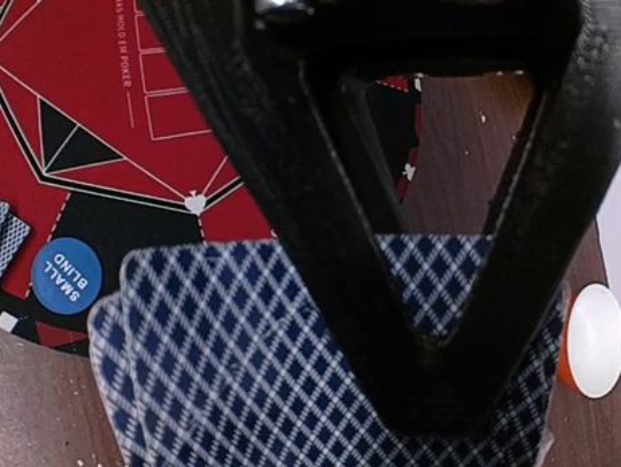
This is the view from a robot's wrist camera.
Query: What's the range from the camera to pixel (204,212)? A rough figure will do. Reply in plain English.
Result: Close to 0.31 m.
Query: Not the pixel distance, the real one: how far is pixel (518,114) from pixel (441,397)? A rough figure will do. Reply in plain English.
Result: That's roughly 0.50 m.
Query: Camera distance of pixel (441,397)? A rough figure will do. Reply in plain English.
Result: Close to 0.06 m.
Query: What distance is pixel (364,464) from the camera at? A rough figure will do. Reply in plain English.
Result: The depth is 0.06 m.
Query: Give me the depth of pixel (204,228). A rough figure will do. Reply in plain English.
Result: 0.31 m or so.
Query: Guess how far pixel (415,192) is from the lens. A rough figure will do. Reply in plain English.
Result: Maybe 0.39 m.
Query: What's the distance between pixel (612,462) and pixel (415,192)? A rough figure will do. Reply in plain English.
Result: Somewhere around 0.45 m.
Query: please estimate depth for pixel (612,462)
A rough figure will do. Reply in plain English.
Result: I'd say 0.44 m.
